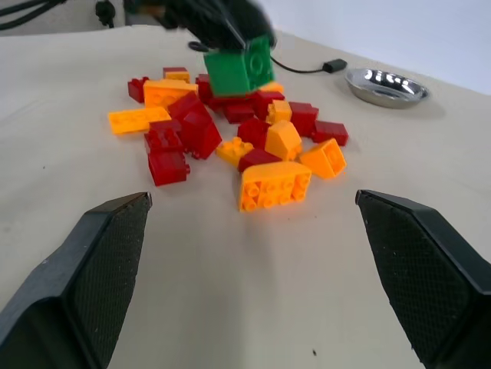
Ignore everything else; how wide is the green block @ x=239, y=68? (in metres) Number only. 0.031
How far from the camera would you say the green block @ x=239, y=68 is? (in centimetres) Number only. 20.5
